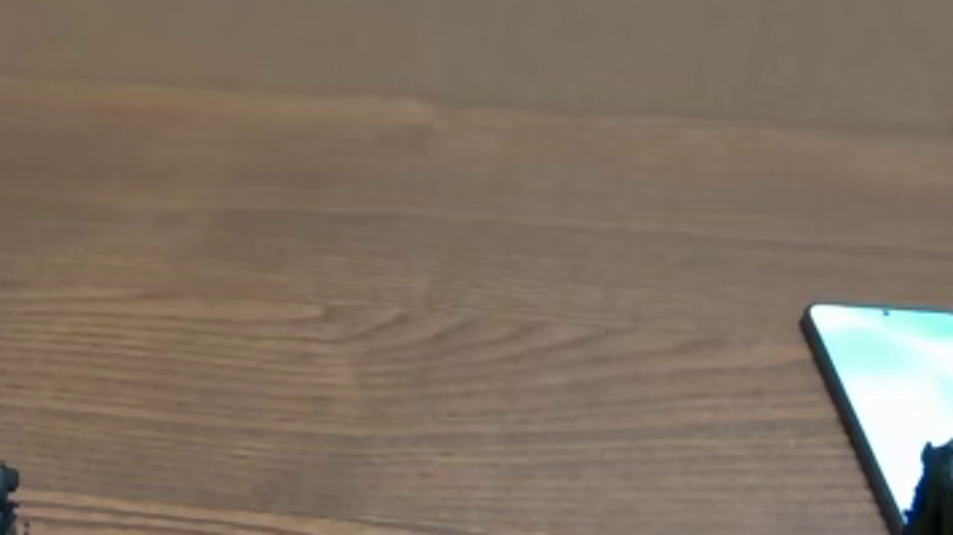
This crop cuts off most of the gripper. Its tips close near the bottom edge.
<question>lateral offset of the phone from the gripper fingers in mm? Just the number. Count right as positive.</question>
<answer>203</answer>
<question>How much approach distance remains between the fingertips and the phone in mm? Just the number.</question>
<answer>220</answer>
